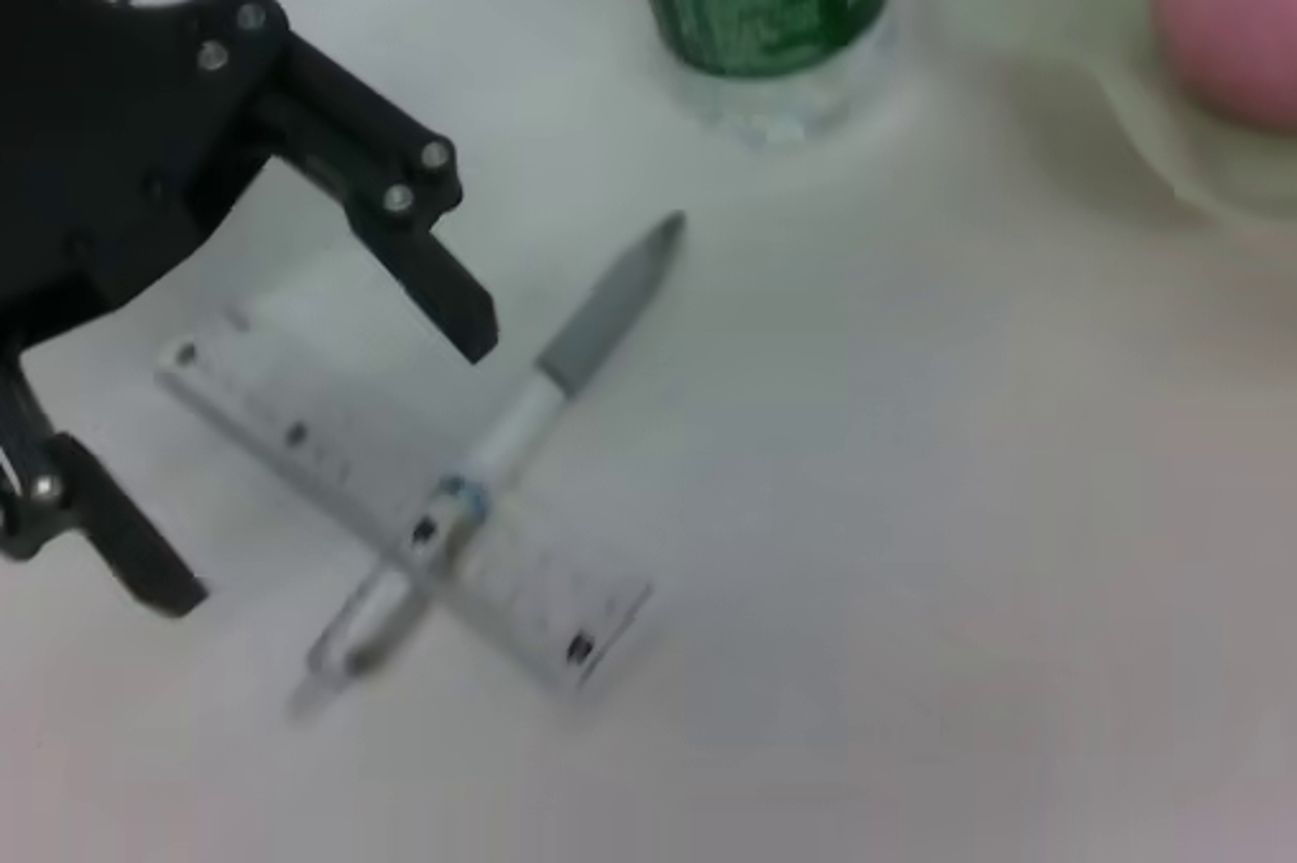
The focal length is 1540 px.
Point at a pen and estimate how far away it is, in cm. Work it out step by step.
Position in the image: (386, 606)
Opposite edges: (322, 688), (684, 229)
Apparent size = √((684 − 322)² + (688 − 229)²) = 585 px
Physical size ≈ 14.0 cm
Depth = focal length × physical size / apparent size = 1540 × 14.0 / 585 = 36.9 cm
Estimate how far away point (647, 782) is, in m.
0.31
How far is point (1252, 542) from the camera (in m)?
0.30
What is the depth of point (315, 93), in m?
0.28
